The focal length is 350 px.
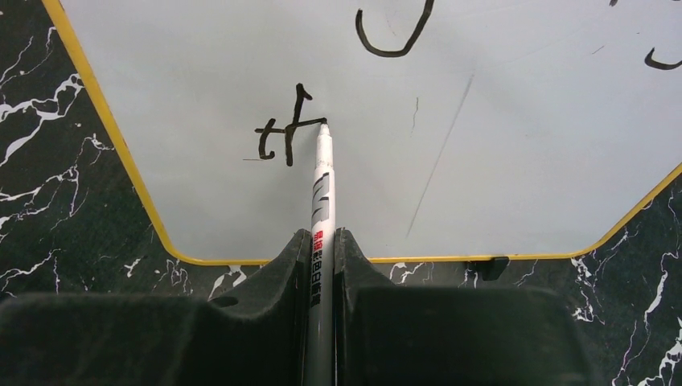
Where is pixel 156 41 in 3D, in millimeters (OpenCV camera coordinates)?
(-78, -65, 145)

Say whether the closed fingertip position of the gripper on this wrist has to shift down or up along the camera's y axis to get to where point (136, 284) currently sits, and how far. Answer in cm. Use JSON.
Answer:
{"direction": "down", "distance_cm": 5.2}

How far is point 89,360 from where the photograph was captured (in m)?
0.03

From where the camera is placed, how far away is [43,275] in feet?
0.87

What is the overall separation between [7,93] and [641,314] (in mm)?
603

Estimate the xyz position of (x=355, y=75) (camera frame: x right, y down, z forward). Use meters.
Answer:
(0.007, -0.057, 0.163)

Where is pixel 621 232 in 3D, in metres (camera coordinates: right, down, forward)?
(0.283, 0.037, 0.349)

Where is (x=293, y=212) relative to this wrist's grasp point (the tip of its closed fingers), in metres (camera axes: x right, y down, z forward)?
(-0.024, -0.007, 0.084)

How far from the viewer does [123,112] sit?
168mm

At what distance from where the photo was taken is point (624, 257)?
346 mm

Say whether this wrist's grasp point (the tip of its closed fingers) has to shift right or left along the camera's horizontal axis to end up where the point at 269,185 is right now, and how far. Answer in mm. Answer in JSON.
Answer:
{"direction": "left", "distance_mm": 36}

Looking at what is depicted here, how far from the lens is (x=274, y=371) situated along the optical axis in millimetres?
62

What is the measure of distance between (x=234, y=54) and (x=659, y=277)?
0.44m

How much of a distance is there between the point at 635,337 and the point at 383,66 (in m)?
0.38

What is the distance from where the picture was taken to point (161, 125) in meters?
0.18

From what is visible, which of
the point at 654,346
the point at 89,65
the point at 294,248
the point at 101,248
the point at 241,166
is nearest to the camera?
the point at 294,248

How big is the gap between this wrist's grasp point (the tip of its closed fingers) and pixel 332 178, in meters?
0.03

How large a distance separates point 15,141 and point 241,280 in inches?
8.26

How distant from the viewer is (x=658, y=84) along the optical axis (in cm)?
17.5

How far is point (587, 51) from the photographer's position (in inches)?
6.30

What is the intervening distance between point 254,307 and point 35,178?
304mm

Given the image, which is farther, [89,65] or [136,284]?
[136,284]

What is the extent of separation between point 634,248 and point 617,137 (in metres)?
0.22

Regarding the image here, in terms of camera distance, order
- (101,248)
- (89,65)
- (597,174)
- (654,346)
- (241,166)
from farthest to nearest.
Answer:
1. (654,346)
2. (101,248)
3. (597,174)
4. (241,166)
5. (89,65)

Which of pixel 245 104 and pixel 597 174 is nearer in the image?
pixel 245 104

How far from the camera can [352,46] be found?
15.3 cm

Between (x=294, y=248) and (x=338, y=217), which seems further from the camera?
(x=338, y=217)
